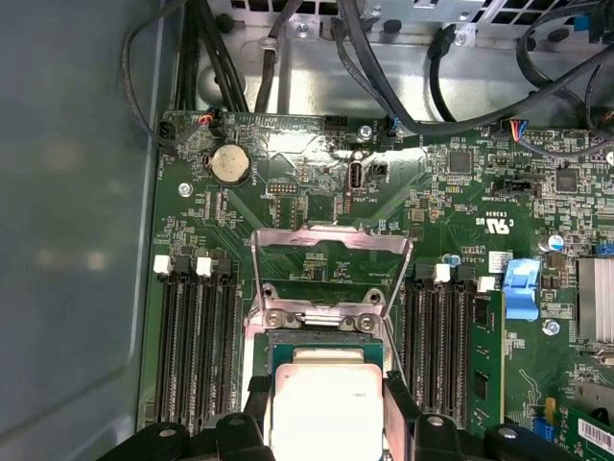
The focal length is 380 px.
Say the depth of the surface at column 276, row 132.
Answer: 0.206 meters
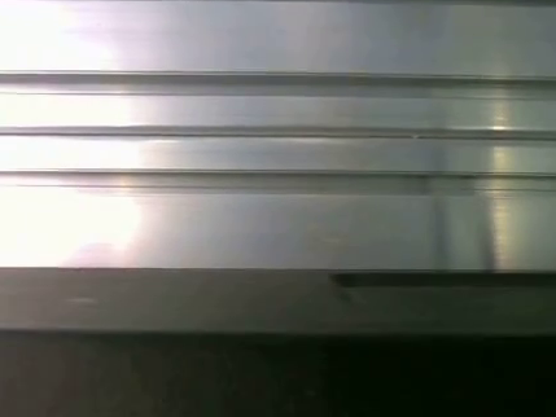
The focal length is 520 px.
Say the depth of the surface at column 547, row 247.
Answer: 0.207 meters
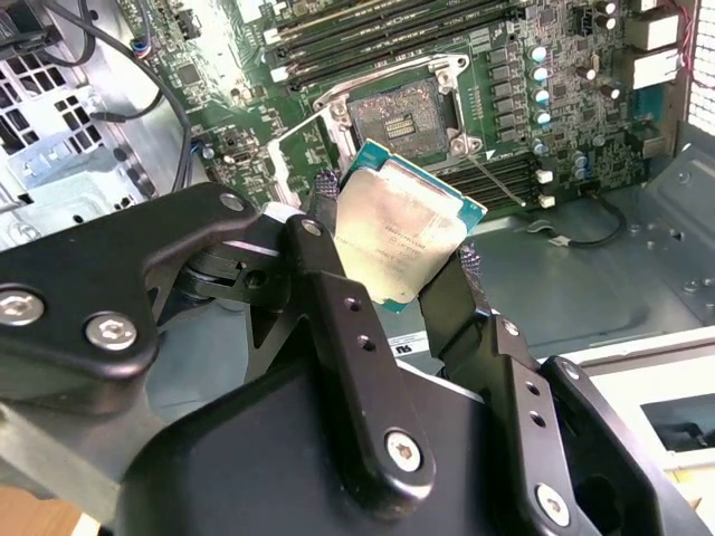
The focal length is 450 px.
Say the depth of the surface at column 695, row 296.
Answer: 0.224 meters
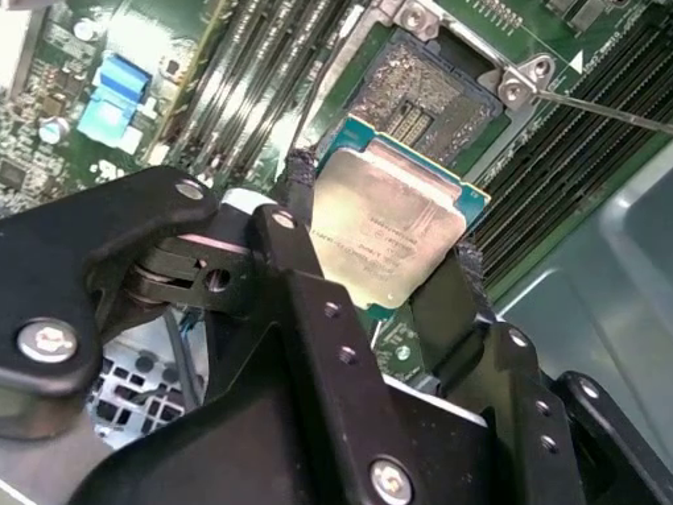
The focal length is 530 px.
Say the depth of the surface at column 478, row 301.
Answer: 0.133 meters
